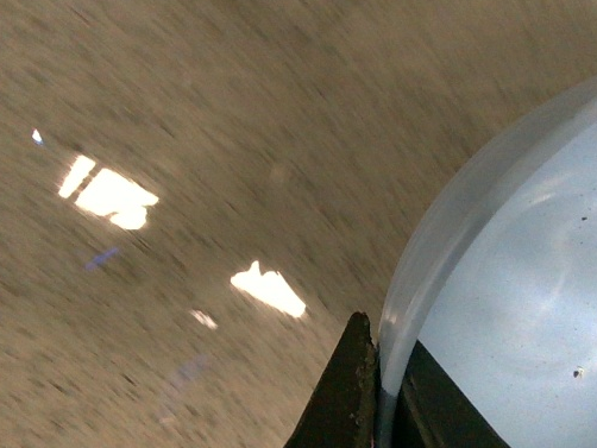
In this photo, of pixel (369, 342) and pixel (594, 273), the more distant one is pixel (594, 273).
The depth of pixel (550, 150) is sixty-six millimetres.
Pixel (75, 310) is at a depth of one hundred forty-six millimetres.
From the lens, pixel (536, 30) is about one hundred sixty millimetres away.
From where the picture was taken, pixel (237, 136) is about one hundred forty-seven millimetres away.
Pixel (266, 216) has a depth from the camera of one hundred fifty-three millimetres.
